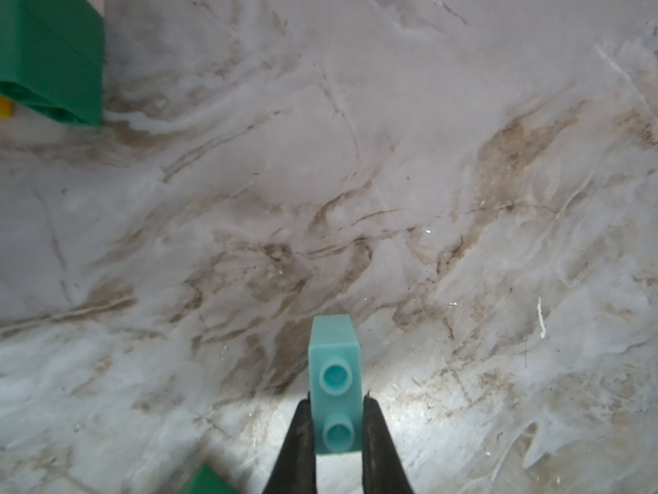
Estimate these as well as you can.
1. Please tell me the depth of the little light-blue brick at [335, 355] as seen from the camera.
Roughly 8.2 centimeters.
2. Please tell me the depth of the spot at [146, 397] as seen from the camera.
Roughly 11.6 centimeters.
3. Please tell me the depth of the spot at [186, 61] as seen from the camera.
Roughly 11.5 centimeters.
